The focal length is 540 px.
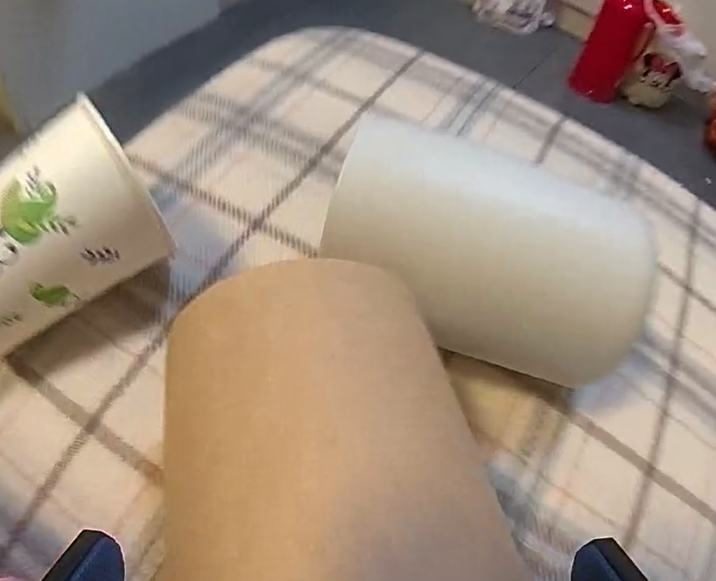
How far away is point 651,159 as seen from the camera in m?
1.159

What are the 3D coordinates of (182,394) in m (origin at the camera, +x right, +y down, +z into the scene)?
(-0.039, 0.022, 0.115)

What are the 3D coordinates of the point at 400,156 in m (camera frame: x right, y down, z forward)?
(0.012, -0.039, 0.152)

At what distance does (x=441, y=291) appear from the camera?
0.153 m

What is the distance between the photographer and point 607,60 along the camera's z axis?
116.9cm

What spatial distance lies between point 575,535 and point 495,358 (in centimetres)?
6.9

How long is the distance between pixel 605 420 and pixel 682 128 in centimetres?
145.8

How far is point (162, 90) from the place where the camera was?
1112 mm

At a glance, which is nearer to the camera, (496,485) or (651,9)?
(496,485)

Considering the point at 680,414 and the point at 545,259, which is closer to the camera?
the point at 545,259

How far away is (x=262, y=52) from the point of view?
29.9cm

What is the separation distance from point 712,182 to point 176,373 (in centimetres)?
143.9

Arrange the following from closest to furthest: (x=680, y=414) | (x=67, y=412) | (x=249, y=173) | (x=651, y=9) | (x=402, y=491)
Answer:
(x=402, y=491) < (x=67, y=412) < (x=680, y=414) < (x=249, y=173) < (x=651, y=9)

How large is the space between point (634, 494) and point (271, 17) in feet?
4.818

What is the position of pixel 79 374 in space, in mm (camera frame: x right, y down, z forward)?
(-102, 28, 177)

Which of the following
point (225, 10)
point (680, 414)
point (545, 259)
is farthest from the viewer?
point (225, 10)

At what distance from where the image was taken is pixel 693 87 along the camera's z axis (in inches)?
46.25

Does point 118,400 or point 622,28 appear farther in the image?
point 622,28

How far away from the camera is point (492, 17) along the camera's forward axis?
141.8 cm

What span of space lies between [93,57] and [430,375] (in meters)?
1.258

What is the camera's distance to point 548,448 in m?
0.179

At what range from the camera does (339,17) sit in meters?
1.366

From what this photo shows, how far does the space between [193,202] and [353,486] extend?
170 mm
